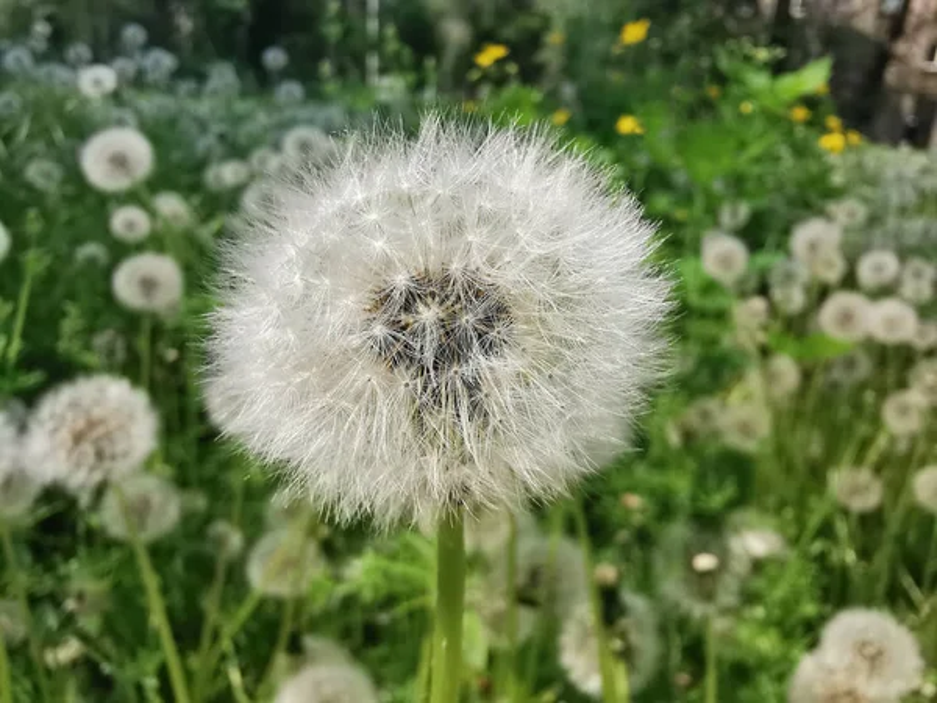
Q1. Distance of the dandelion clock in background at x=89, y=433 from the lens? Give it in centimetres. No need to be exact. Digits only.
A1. 43

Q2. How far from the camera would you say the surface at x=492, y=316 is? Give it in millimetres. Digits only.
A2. 313

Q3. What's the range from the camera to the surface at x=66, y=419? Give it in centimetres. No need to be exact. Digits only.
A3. 43

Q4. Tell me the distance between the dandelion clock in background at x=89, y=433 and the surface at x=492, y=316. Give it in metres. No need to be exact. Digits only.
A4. 0.17

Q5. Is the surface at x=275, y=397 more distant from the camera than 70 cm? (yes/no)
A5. No.

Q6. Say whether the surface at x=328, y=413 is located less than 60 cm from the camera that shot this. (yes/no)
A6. Yes.

